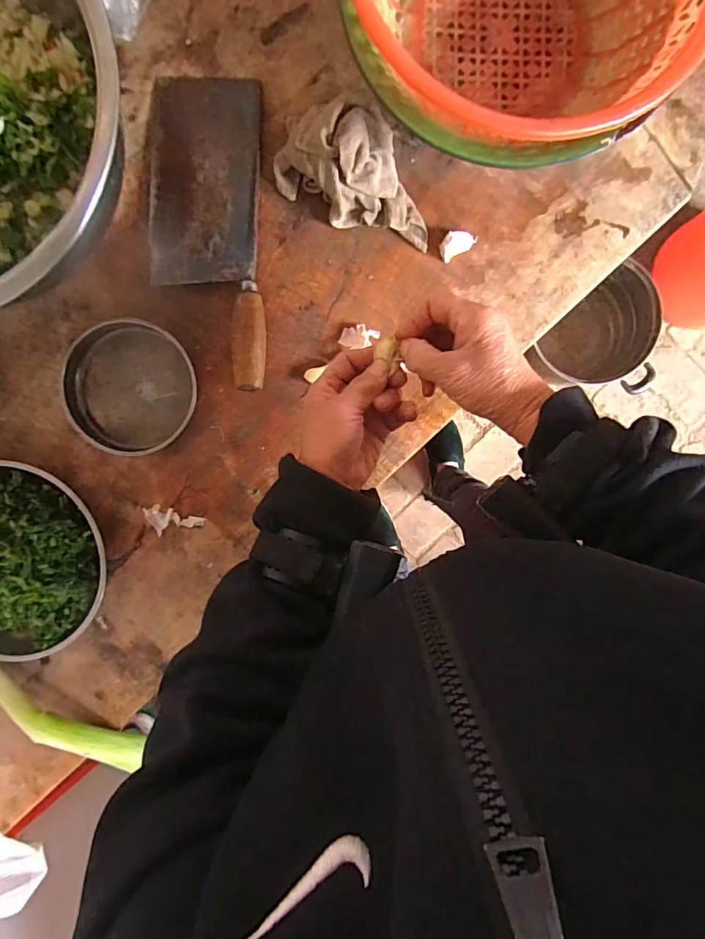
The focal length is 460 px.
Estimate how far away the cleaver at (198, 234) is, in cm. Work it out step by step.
Edge pixels: (234, 79), (238, 389)
Real size ≈ 29.4 cm
Size in pixels = sqrt((238 - 234)^2 + (389 - 79)^2) = 310 px
Distance from the camera = focal length * real size / size in pixels = 460 * 29.4 / 310 = 43.6 cm
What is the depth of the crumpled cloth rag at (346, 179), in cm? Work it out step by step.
Edge pixels: (342, 97), (342, 230)
Real size ≈ 12.0 cm
Size in pixels = 230 - 97 = 133 px
Distance from the camera = focal length * real size / size in pixels = 460 * 12.0 / 133 = 41.5 cm
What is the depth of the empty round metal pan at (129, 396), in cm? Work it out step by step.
Edge pixels: (129, 318), (129, 457)
Real size ≈ 13.6 cm
Size in pixels = 457 - 318 = 139 px
Distance from the camera = focal length * real size / size in pixels = 460 * 13.6 / 139 = 45.0 cm
